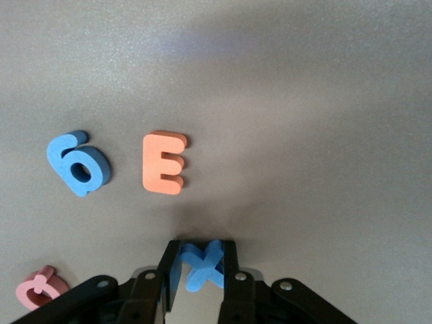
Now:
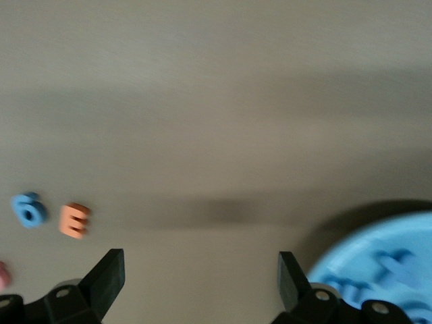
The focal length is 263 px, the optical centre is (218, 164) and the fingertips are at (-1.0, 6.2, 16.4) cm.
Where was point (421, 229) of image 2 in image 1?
out of view
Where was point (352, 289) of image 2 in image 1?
out of view
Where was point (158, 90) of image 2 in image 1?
out of view
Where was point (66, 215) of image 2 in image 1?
[153, 154]
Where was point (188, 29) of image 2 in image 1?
out of view
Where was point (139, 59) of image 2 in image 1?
out of view
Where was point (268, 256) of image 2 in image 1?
out of view
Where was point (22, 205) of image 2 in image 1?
[70, 155]
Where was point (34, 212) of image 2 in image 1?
[90, 165]
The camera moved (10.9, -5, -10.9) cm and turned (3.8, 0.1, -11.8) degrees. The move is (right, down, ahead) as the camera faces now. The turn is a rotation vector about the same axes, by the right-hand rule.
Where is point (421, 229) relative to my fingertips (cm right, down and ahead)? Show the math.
In image 1: out of view, so can't triangulate
Depth by eye: about 19.6 cm
Right of the camera: about 15.4 cm
Down from the camera: about 4.9 cm
Offset = (right, down, depth) - fingertips = (15.4, 4.9, 19.6) - (-1.0, 6.2, 16.4) = (16.4, -1.3, 3.2) cm
Would closing now pinch that exact spot? no
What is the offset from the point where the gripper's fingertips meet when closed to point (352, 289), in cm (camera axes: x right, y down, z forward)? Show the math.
In image 1: out of view, so can't triangulate
Depth by eye: about 21.8 cm
Right of the camera: about 11.3 cm
Down from the camera: about 10.5 cm
Offset = (right, down, depth) - fingertips = (11.3, 10.5, 21.8) - (-1.0, 6.2, 16.4) = (12.3, 4.3, 5.4) cm
Would closing now pinch that exact spot? no
